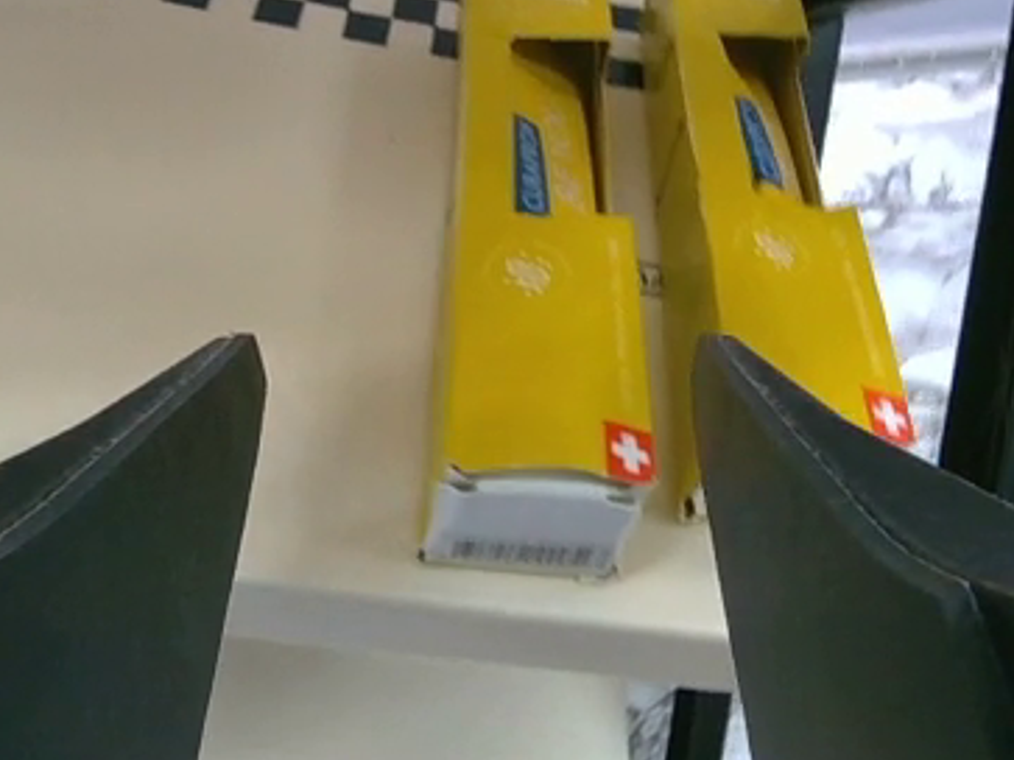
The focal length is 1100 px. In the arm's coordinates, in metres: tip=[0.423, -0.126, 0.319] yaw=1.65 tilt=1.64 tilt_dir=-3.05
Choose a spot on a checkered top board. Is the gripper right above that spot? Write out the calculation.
Checkered top board: at (135, 157)
Where the gripper would land: (417, 537)
Gap right in the image ≈ -0.069 m
Gap up in the image ≈ 0.095 m
Image right, in the arm's axes = (cos(yaw), sin(yaw)) = (cos(1.65), sin(1.65)) = (-0.079, 0.997)
Image up, in the arm's axes = (-sin(yaw), cos(yaw)) = (-0.997, -0.079)
Move = gap right × image right + gap up × image up = -0.069 × (-0.079, 0.997) + 0.095 × (-0.997, -0.079) = (-0.089, -0.076) m
New position = tip + move = (0.423, -0.126) + (-0.089, -0.076) = (0.334, -0.202) m
Length of the move = √((-0.089)² + (-0.076)²) = 0.117 m
Lined up (within 0.02 m)? 0.117 ≥ 0.02, so no
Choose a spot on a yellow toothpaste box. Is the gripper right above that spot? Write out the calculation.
Yellow toothpaste box: at (546, 428)
Where the gripper would land: (417, 537)
Gap right in the image ≈ 0.018 m
Gap up in the image ≈ 0.012 m
Image right, in the arm's axes = (cos(yaw), sin(yaw)) = (cos(1.65), sin(1.65)) = (-0.079, 0.997)
Image up, in the arm's axes = (-sin(yaw), cos(yaw)) = (-0.997, -0.079)
Move = gap right × image right + gap up × image up = 0.018 × (-0.079, 0.997) + 0.012 × (-0.997, -0.079) = (-0.013, 0.017) m
New position = tip + move = (0.423, -0.126) + (-0.013, 0.017) = (0.410, -0.109) m
Length of the move = √((-0.013)² + 0.017²) = 0.021 m
Lined up (within 0.02 m)? 0.021 ≥ 0.02, so no
